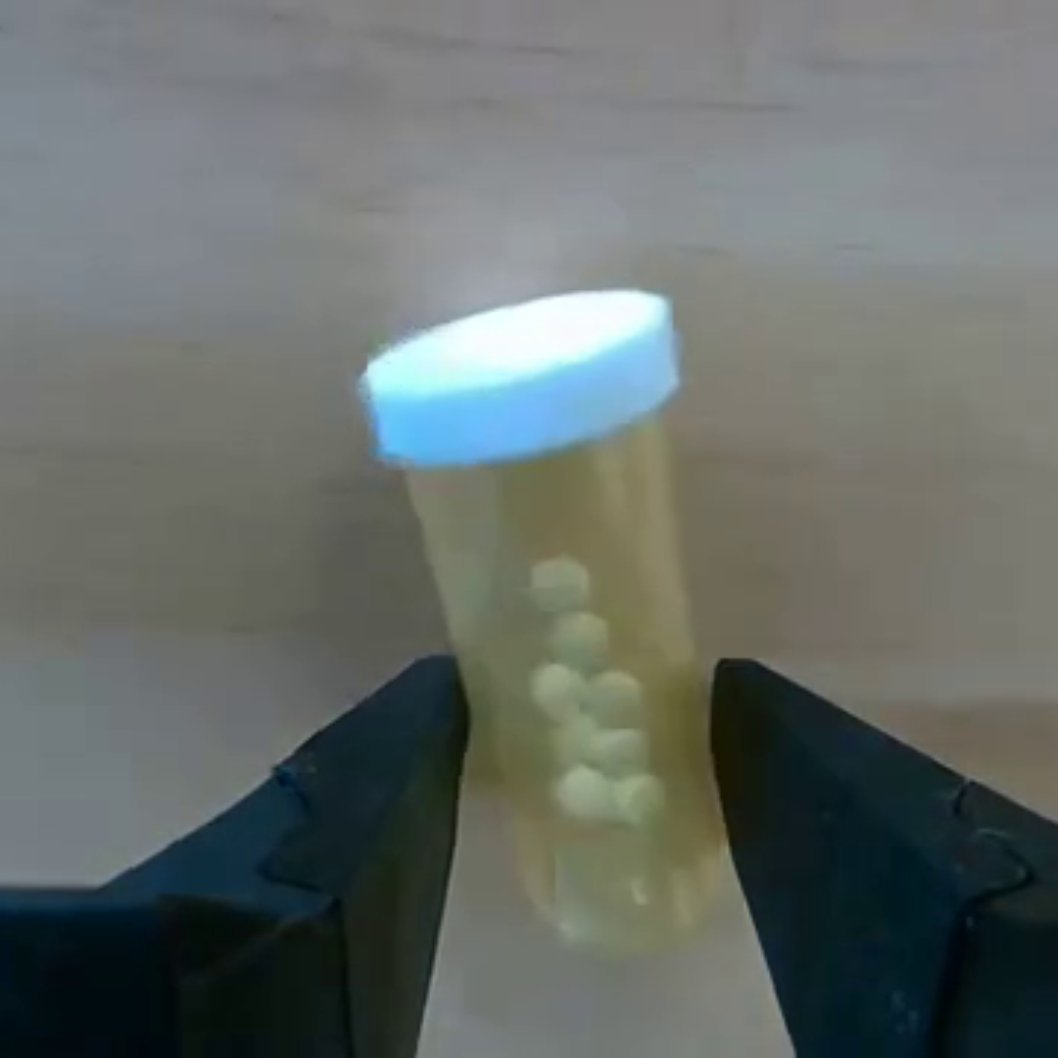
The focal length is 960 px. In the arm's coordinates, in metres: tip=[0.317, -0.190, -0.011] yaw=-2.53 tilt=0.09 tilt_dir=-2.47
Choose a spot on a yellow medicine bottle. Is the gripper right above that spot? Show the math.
Yellow medicine bottle: at (565, 662)
Going straight down, the gripper lands at: (602, 703)
Offset right in the picture ≈ -0.005 m
Offset up in the picture ≈ 0.010 m
Picture right, in the arm's axes = (cos(yaw), sin(yaw)) = (cos(-2.53), sin(-2.53)) = (-0.819, -0.574)
Picture up, in the arm's axes = (-sin(yaw), cos(yaw)) = (0.574, -0.819)
Move = offset right × picture right + offset up × picture up = -0.005 × (-0.819, -0.574) + 0.010 × (0.574, -0.819) = (0.010, -0.005) m
New position = tip + move = (0.317, -0.190) + (0.010, -0.005) = (0.327, -0.195) m
Distance to move = √(0.010² + (-0.005)²) = 0.011 m
Lined up (within 0.02 m)? 0.011 < 0.02, so yes
